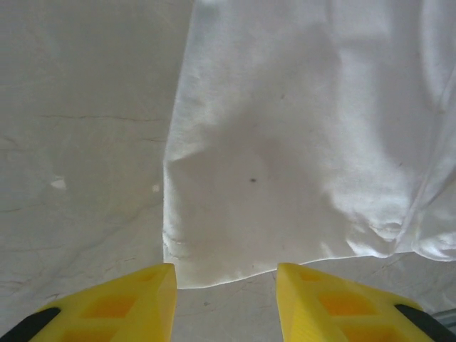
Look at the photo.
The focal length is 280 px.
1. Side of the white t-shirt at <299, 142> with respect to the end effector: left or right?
right
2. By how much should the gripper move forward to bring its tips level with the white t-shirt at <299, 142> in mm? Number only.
51
